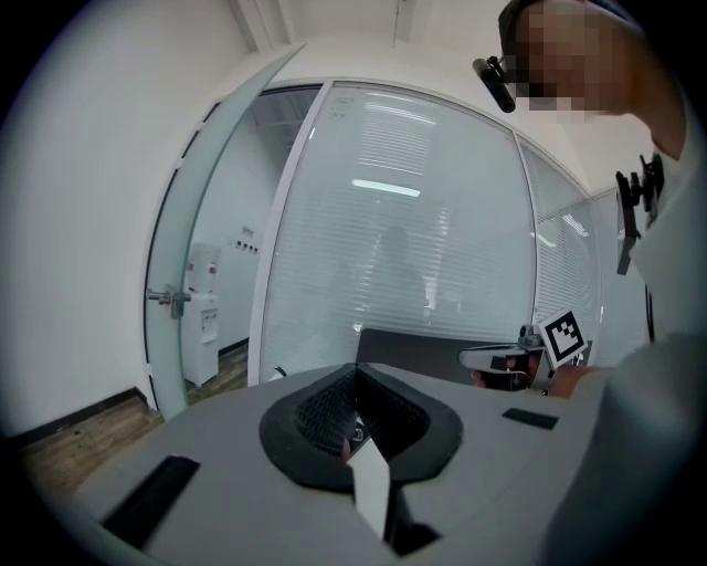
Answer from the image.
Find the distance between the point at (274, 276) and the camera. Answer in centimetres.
61.4

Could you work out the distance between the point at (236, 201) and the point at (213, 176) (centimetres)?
48.5

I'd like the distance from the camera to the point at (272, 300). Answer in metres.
0.610

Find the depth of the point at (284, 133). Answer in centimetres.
201.0

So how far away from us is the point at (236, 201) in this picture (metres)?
1.642

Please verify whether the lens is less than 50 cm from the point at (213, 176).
No

